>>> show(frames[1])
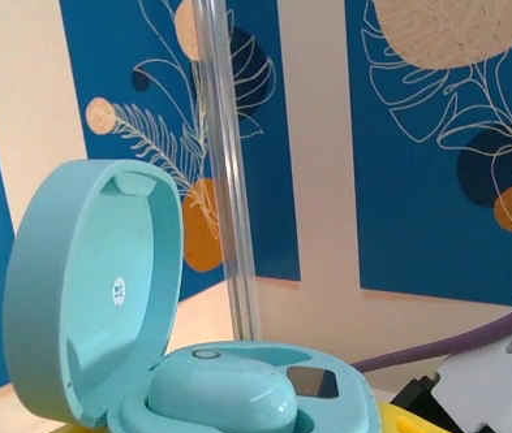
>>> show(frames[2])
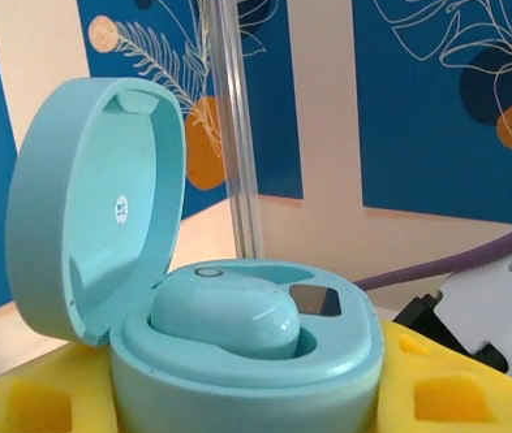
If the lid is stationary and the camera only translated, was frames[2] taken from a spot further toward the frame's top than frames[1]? No.
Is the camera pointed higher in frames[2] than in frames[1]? No.
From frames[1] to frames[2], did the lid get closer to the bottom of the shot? No.
